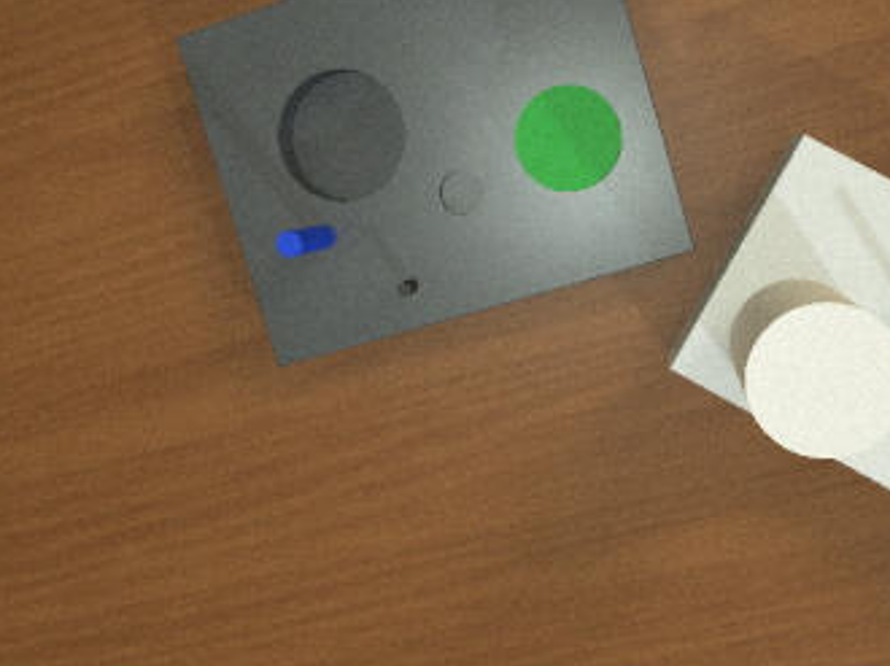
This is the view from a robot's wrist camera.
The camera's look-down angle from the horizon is 76°.
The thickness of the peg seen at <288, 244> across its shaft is 0.8cm.
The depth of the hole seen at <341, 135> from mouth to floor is 1.5cm.
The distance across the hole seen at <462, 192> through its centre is 1.6cm.
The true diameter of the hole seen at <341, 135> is 4.6cm.
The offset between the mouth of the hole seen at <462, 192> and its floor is 0.4cm.
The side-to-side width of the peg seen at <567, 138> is 3.5cm.
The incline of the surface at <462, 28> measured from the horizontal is 0°.
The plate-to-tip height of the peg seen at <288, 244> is 3.8cm.
